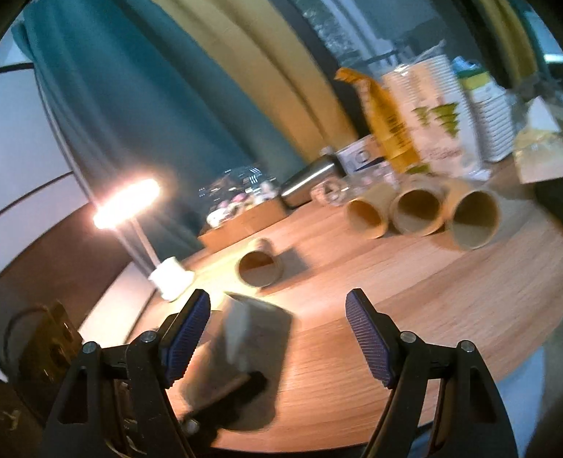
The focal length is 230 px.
Give a pixel on a lit lamp, and its distance along the optical axis in millimetres.
Answer: (128,203), 386 mm
